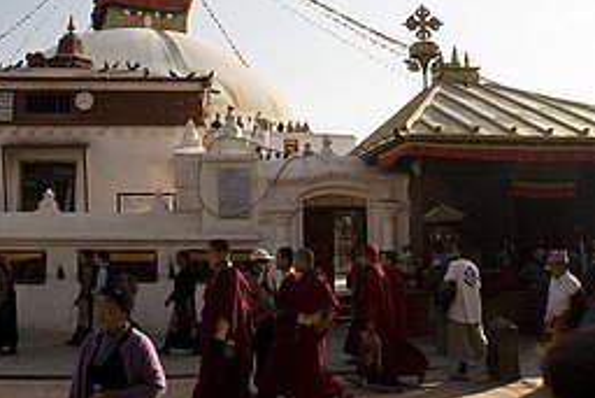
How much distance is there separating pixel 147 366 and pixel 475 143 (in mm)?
10243

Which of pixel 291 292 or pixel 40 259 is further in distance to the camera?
pixel 40 259

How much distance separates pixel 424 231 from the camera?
1484 cm

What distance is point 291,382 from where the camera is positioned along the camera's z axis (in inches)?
332

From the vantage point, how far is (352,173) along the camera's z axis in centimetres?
1551

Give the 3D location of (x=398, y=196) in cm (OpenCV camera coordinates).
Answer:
(191, -6, 1559)

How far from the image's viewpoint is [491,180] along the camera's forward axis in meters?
15.4

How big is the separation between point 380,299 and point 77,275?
713 centimetres

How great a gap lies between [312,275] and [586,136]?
798cm

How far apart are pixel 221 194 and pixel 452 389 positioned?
21.4 feet

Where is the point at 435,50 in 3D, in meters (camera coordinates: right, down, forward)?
(3.54, -3.90, 20.84)

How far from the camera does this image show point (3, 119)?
2125cm

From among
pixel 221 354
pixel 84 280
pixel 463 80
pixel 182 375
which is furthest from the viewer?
pixel 463 80

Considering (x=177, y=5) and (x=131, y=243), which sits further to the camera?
(x=177, y=5)

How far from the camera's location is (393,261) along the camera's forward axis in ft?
47.3

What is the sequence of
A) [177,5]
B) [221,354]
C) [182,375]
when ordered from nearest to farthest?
[221,354] → [182,375] → [177,5]

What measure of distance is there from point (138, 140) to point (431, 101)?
9255mm

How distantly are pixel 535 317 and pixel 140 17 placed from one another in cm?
2975

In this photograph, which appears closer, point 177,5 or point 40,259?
point 40,259

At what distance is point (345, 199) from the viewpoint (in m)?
15.5

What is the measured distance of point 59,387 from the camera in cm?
1005

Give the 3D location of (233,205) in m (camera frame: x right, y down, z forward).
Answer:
(-1.26, 0.13, 15.07)

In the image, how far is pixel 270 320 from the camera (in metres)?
9.21
